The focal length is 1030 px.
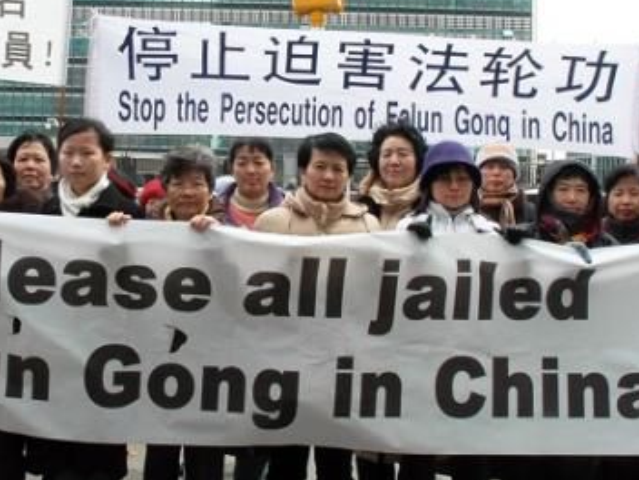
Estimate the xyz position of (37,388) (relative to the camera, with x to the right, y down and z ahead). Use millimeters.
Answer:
(-1143, 604, 4129)

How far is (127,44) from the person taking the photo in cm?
681

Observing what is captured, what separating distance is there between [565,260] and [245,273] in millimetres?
1329

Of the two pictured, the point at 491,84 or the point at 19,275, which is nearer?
the point at 19,275

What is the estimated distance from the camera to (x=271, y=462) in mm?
4336

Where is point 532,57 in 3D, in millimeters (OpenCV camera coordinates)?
(1512, -1311, 7562)

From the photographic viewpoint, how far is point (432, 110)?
7399mm

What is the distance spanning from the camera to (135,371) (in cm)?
421

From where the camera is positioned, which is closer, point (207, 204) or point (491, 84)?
point (207, 204)

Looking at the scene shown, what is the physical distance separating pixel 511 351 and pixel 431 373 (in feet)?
1.13

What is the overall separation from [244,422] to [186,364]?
33 cm

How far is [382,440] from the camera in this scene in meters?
4.30

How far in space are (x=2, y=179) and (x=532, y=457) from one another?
8.84ft

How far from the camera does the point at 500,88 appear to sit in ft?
24.4

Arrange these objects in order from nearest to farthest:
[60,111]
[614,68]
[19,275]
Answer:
[19,275] < [60,111] < [614,68]

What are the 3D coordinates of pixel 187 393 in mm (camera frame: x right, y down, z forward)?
(-539, 626, 4237)

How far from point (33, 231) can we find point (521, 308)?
2.04 metres

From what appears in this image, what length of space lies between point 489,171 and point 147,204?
175cm

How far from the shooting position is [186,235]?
166 inches

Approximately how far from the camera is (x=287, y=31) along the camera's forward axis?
7107 millimetres

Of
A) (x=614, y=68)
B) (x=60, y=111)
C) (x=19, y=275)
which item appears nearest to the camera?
(x=19, y=275)

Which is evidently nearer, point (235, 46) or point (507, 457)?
point (507, 457)

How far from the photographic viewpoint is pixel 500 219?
5365mm
